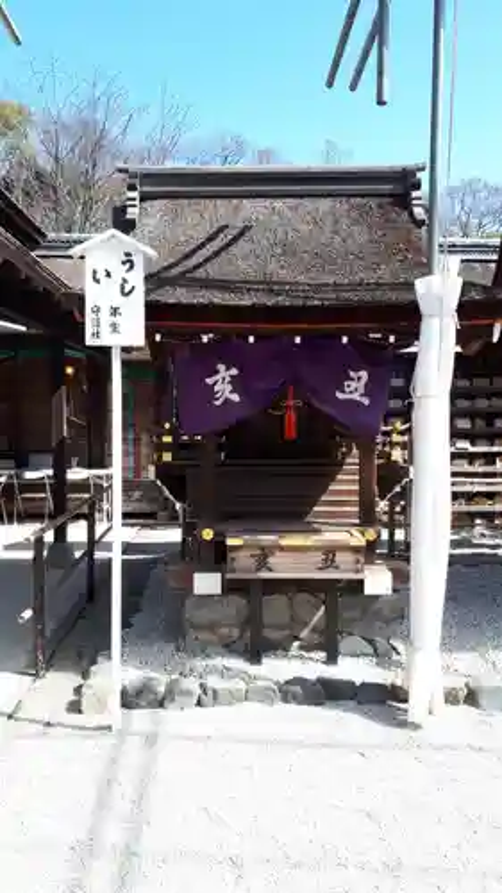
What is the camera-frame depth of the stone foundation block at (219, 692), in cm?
549.2
